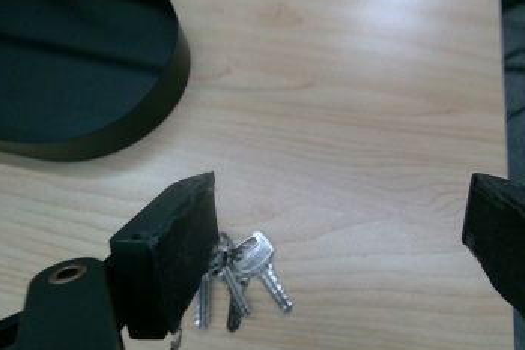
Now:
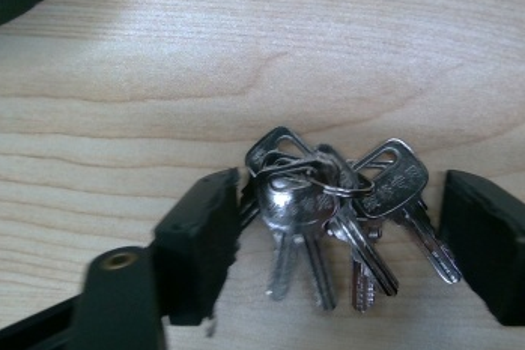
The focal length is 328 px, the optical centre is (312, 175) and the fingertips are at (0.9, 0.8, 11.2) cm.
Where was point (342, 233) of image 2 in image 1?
[227, 281]
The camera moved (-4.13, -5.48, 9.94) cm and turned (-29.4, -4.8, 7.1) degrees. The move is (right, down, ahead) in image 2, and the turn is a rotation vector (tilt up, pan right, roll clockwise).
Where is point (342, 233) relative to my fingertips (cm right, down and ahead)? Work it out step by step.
In image 1: (227, 281)
Lens distortion: small
Without the rotation = (227, 281) rotated by (29.4, 4.8, -7.1) degrees = (261, 116)
Parallax in y = 116 − 233 = -117 px
Pixels from centre = 116 − 175 = -59 px
Depth = (focal length × move down − pixels from centre × move ahead) / parallax = (328 × (-5.48) − (-59) × 9.94) / (-117) = (-1797.44 − (-586.46)) / (-117) = -1210.98 / (-117) = 10.4 cm
Right of the camera = (x − centre x) × depth / focal length = (342 − 312) × 10.4 / 328 = 1.0 cm
Down from the camera = (y − centre y) × depth / focal length = (233 − 175) × 10.4 / 328 = 1.8 cm
Offset = (right, down, depth) − fingertips = (1.0, 1.8, 10.4) − (0.9, 0.8, 11.2) = (0.1, 1.0, -0.8) cm
If I closed now, would that point be between the fingertips? yes
